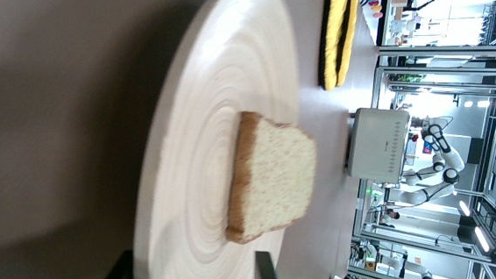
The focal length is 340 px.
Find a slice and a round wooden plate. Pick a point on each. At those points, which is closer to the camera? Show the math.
Slice: pixel (274, 167), depth ≈ 32.7 cm
Round wooden plate: pixel (234, 66), depth ≈ 25.7 cm
Depths: 25.7 < 32.7
Closer: round wooden plate
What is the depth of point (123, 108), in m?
0.207
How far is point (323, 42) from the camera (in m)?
0.620
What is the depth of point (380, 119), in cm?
112.6
